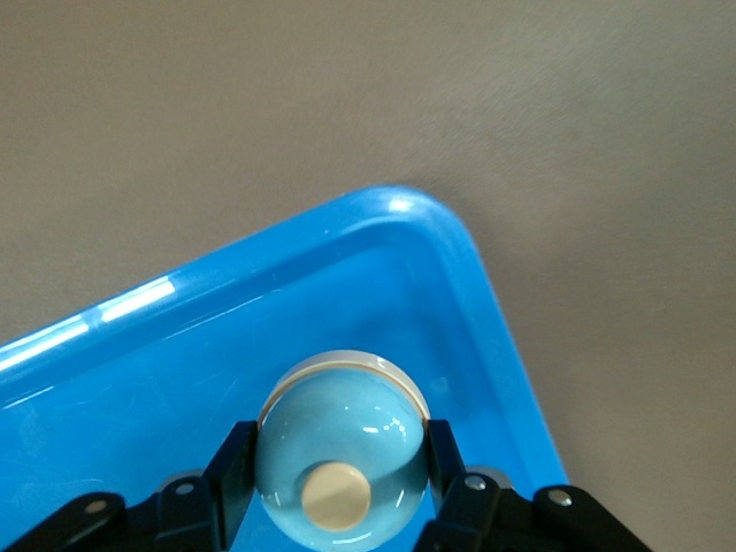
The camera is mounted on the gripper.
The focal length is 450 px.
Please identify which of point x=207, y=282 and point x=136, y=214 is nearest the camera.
point x=207, y=282
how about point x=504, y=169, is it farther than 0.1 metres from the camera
Yes.
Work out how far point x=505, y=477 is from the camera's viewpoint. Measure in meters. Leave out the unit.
0.168
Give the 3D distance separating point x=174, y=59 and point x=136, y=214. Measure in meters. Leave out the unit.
0.068
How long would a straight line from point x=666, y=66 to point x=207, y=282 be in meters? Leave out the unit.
0.215
